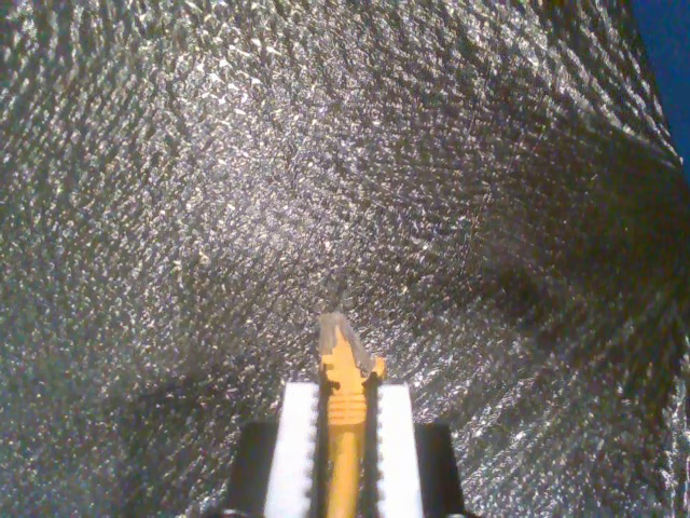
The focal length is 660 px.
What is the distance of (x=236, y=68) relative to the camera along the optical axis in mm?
332

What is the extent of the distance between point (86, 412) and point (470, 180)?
215mm

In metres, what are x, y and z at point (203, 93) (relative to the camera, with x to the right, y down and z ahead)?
(-0.075, -0.081, 0.328)

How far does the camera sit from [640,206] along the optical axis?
1.123 ft

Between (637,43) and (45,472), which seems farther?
(637,43)

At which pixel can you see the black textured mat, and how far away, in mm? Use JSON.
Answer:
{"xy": [215, 194], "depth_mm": 322}

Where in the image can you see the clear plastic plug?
[343, 343]

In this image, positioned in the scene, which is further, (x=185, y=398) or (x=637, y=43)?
(x=637, y=43)

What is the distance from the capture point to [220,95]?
1.080ft

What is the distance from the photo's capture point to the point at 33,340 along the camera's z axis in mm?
305

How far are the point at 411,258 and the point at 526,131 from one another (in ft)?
0.301

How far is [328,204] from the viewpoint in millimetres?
327

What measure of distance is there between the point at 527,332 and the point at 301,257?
0.117m

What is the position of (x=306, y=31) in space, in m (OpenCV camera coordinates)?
(-0.024, -0.115, 0.338)

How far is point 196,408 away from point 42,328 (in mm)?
80

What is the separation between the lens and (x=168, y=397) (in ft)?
1.005

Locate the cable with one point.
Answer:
(343, 459)

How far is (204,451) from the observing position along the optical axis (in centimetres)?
30.3

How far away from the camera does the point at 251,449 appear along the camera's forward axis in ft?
0.672
